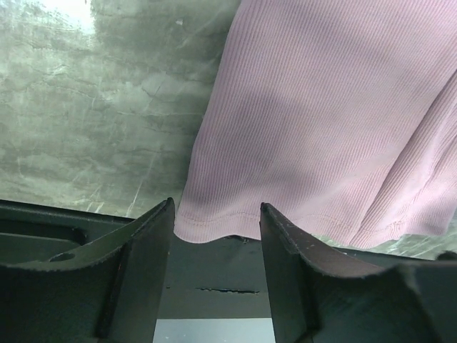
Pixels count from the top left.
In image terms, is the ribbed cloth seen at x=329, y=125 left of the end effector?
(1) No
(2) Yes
1
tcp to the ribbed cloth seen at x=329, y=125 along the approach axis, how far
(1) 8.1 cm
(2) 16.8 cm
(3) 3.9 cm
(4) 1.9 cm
3
